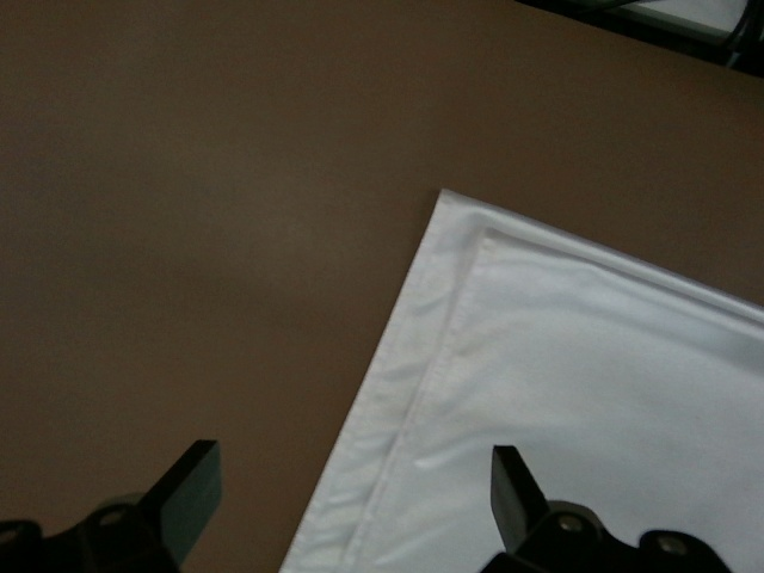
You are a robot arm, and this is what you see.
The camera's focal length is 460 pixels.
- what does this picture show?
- a folded white cloth lies on a plain brown surface, with two dark gripper fingers poking in at the bottom.
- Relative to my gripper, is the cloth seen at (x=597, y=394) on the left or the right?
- right
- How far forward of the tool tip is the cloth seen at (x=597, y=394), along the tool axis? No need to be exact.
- about 18 centimetres
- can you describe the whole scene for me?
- the view looks at a plain brown surface with a white, hemmed piece of fabric covering the lower right. two black gripper fingers come in from the bottom edge, one over the brown surface and one over the fabric. in the top right corner there's a dark edge with some cable-like things near it.
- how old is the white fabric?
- i can't tell its age from a photo.
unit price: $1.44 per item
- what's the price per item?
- $1.44 per item
